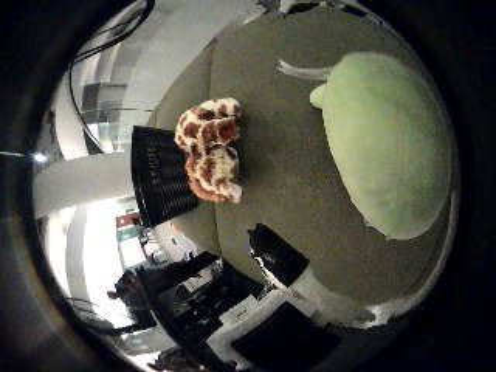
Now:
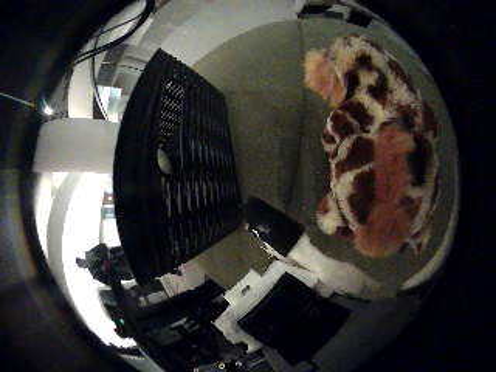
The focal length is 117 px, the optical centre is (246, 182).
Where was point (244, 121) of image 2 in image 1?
hidden
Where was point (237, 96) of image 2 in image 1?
hidden
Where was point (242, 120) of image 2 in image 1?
hidden
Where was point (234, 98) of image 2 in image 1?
hidden
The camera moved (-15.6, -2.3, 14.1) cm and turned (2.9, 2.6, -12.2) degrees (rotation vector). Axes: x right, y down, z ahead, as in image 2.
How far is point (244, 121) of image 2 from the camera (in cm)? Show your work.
Match in image 1: hidden, so can't triangulate
Depth by eye ≈ 16.9 cm
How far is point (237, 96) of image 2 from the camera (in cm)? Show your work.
Match in image 1: hidden, so can't triangulate
Depth by eye ≈ 17.7 cm
